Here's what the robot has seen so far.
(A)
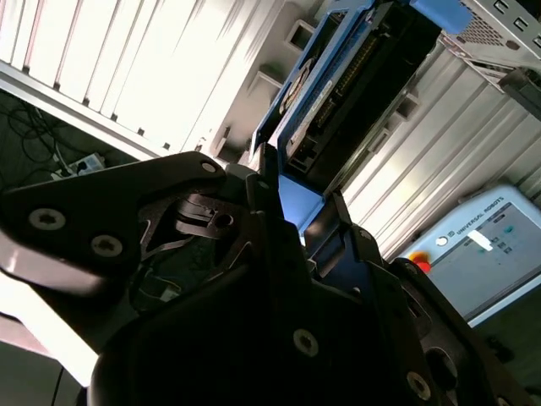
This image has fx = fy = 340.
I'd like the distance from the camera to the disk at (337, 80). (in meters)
0.130 m or so.
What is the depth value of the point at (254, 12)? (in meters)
Looks like 0.397 m.
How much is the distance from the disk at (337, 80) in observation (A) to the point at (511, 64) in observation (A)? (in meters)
Roughly 0.282 m.
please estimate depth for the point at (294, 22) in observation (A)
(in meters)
0.397 m from the camera.
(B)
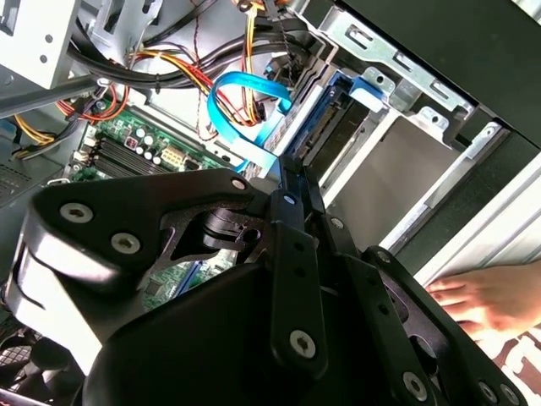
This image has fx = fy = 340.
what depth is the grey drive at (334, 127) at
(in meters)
About 0.179 m from the camera.
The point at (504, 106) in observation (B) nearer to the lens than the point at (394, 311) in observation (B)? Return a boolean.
false
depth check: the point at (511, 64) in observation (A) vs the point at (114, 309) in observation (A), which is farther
The point at (511, 64) in observation (A).
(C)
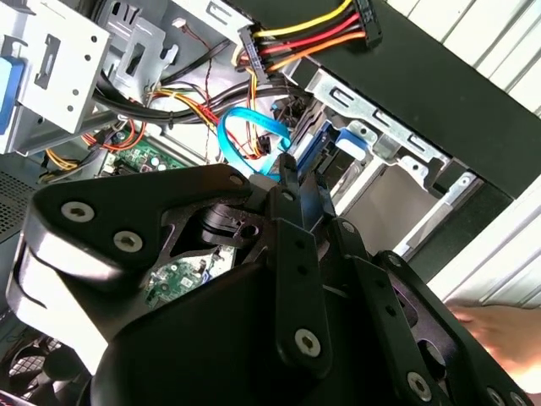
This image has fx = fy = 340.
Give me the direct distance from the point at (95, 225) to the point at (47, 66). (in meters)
roughly 0.154 m
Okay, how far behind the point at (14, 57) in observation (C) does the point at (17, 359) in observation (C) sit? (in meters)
0.156 m, approximately.
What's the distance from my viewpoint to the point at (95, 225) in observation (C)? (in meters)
The camera is 0.070 m from the point at (95, 225) in observation (C).
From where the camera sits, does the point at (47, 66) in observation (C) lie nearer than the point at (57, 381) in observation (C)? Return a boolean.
true
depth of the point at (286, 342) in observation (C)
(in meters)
0.063 m from the camera.
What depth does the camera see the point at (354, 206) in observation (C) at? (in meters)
The camera is 0.359 m from the point at (354, 206) in observation (C).
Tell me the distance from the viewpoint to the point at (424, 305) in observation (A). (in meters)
That's 0.110 m.
